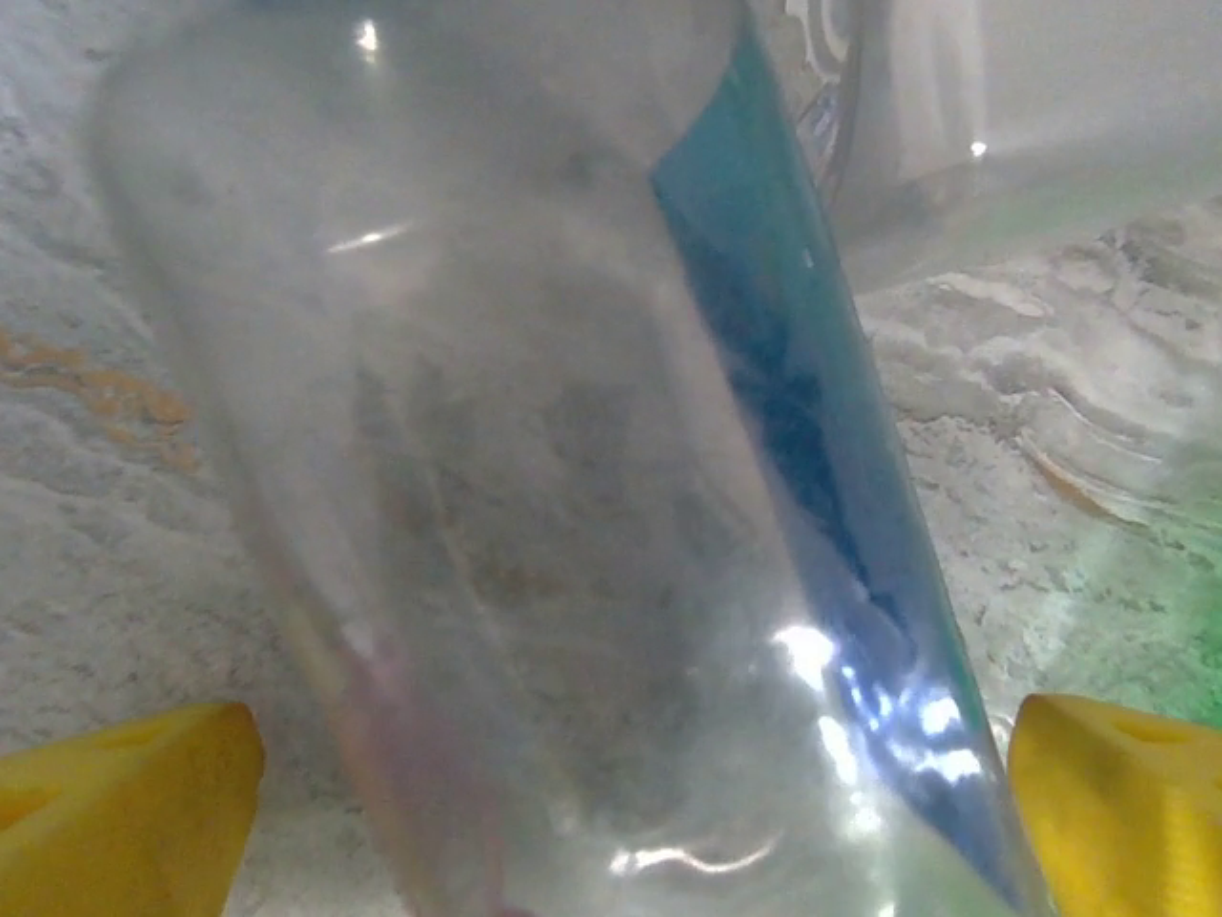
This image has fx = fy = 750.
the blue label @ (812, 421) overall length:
4.8 in
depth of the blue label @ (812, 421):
4.2 in
